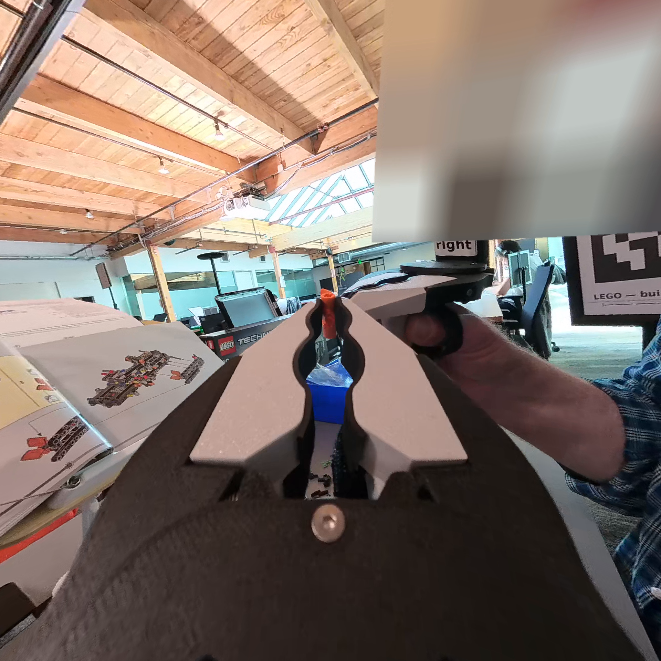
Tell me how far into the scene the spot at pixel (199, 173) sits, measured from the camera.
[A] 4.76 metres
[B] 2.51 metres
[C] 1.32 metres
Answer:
A
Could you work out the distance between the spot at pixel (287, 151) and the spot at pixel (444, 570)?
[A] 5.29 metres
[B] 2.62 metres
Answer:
A
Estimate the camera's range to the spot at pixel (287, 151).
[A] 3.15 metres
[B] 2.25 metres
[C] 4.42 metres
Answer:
C
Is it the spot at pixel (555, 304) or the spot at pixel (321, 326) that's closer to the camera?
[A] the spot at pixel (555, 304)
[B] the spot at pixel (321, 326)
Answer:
B
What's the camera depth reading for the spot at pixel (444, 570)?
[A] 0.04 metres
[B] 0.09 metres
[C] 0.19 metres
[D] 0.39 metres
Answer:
A
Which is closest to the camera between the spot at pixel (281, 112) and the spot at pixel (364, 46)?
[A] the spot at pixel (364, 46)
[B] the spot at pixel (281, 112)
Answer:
A
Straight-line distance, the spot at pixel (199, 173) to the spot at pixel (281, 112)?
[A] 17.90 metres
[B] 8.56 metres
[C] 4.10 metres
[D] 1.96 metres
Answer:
D
